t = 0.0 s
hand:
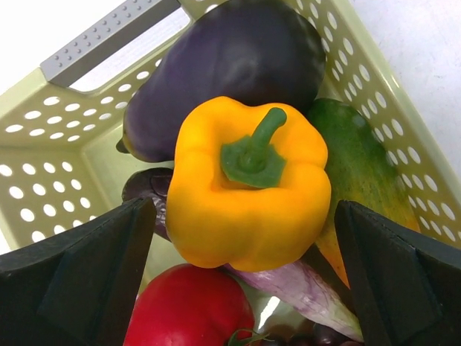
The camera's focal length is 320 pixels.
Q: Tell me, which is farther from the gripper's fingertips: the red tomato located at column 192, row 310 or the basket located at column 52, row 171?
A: the basket
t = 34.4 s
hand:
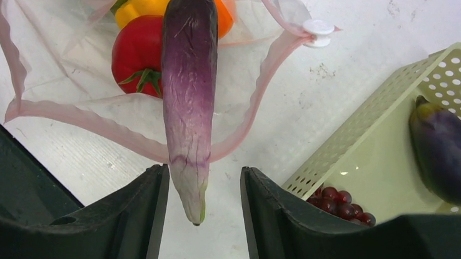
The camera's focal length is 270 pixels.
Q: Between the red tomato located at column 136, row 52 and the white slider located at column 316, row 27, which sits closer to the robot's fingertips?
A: the white slider
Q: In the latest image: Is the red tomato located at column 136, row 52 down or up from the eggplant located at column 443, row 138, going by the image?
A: up
